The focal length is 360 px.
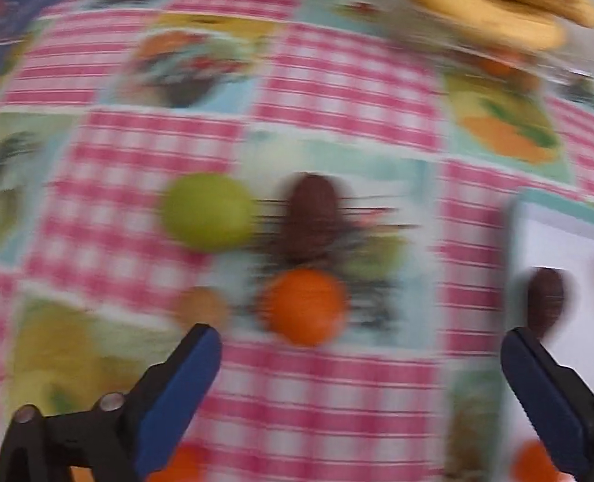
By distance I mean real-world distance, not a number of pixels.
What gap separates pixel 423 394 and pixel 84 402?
0.576 feet

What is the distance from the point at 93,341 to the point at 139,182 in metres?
0.093

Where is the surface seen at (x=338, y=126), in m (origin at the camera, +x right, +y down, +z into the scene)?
(0.024, -0.071, 0.210)

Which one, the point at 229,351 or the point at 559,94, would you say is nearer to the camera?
the point at 229,351

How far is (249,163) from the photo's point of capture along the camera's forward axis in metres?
0.200

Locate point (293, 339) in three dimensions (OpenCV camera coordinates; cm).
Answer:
(-0.2, 4.2, 14.9)

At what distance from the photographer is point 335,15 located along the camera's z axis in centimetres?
26.8

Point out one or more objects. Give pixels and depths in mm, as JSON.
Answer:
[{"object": "dark oblong fruit", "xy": [313, 226], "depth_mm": 165}, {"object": "tabletop", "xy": [346, 90], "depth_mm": 222}, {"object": "round green fruit", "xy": [208, 212], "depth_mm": 156}, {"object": "round orange fruit", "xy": [304, 307], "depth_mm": 147}]

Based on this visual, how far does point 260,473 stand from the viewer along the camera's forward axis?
0.142 m

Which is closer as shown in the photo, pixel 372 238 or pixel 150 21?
pixel 372 238

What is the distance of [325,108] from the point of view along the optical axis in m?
0.215

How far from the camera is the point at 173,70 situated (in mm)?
224

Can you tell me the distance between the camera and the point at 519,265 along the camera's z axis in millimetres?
152

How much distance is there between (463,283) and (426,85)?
0.150 meters

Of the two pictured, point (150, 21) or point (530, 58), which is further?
point (150, 21)

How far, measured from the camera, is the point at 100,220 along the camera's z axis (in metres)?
0.185

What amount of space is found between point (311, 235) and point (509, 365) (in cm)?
10.3

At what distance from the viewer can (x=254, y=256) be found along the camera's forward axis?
183 mm
